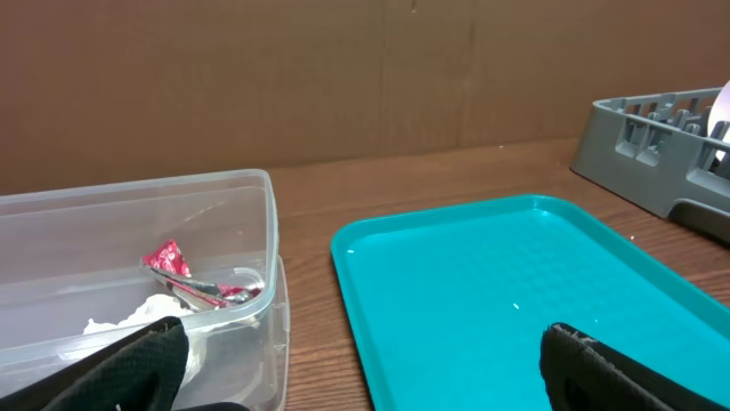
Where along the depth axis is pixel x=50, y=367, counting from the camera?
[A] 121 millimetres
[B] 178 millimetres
B
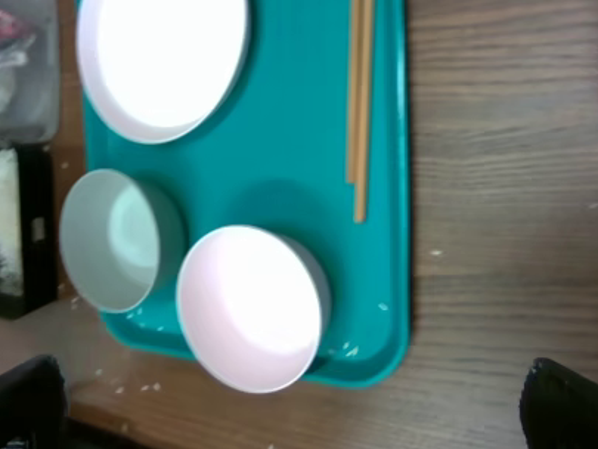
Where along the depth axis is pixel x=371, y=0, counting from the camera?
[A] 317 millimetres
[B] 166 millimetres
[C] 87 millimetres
A
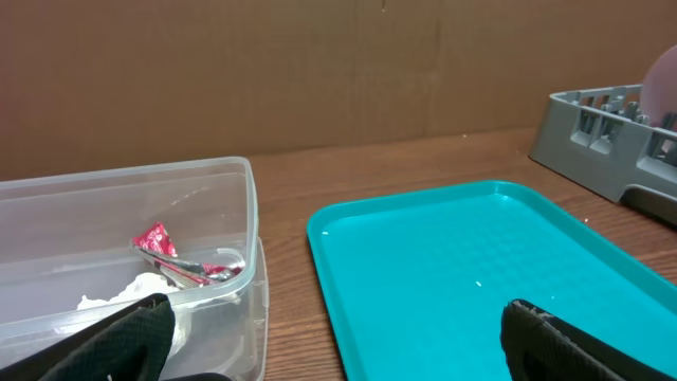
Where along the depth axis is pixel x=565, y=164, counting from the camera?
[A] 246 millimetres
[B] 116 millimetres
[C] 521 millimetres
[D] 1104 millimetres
C
